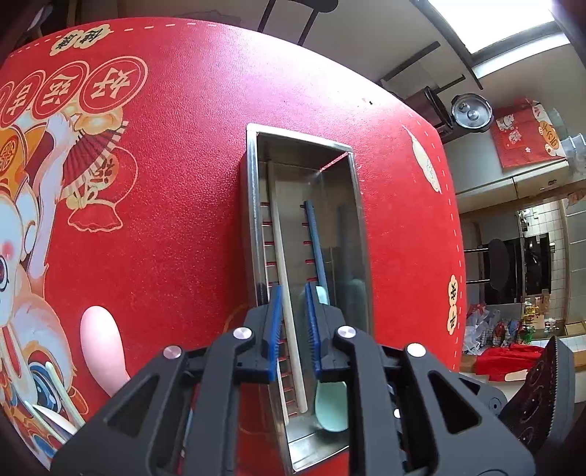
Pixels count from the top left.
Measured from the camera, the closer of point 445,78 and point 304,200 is point 304,200.
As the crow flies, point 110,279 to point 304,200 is 17.3cm.
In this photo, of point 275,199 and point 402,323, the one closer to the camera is point 275,199.
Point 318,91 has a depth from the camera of 24.1cm.
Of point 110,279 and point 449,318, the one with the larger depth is point 449,318.
